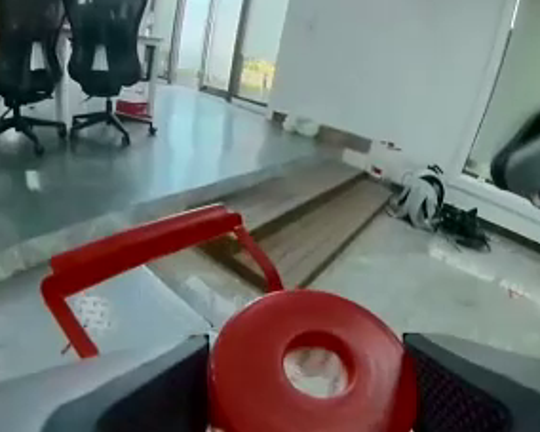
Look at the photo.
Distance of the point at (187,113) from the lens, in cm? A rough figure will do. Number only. 297
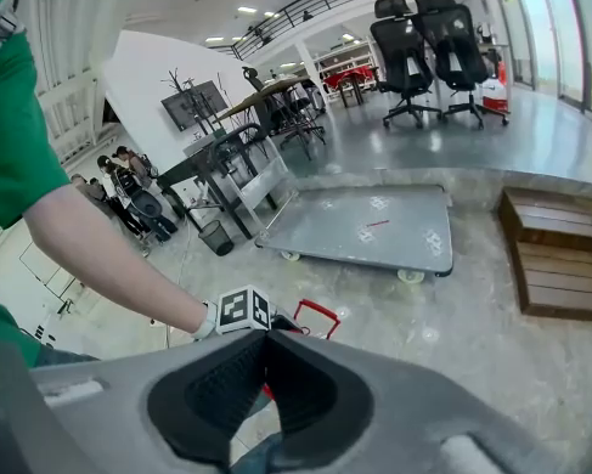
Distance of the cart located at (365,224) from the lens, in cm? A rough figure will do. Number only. 100
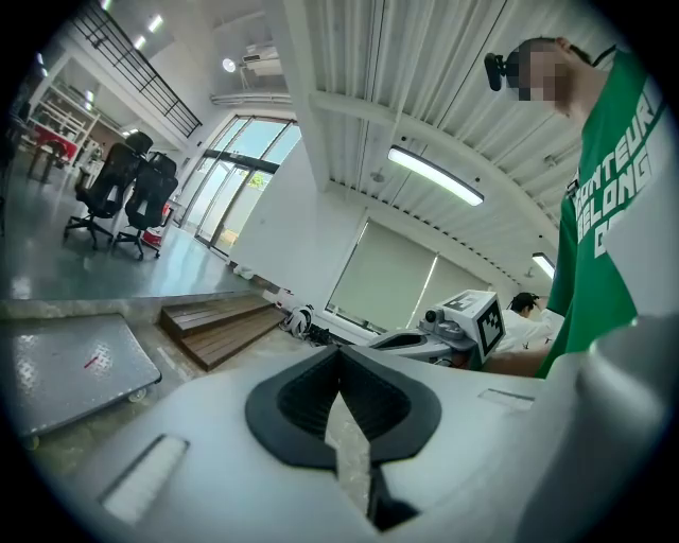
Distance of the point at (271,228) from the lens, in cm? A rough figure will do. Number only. 310
